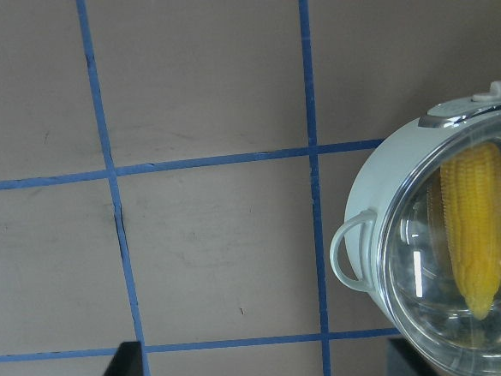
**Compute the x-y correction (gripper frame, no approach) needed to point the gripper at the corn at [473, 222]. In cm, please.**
The sideways and vertical offset from the gripper's axis to the corn at [473, 222] is 21.7 centimetres right and 2.1 centimetres up.

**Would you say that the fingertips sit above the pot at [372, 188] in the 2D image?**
No.

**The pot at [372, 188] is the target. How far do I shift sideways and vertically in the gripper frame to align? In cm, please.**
The sideways and vertical offset from the gripper's axis to the pot at [372, 188] is 12.3 centimetres right and 5.2 centimetres up.

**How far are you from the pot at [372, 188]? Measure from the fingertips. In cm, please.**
The gap from the gripper tips to the pot at [372, 188] is around 25.6 centimetres.

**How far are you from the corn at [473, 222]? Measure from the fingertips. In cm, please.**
The gap from the gripper tips to the corn at [473, 222] is around 30.6 centimetres.

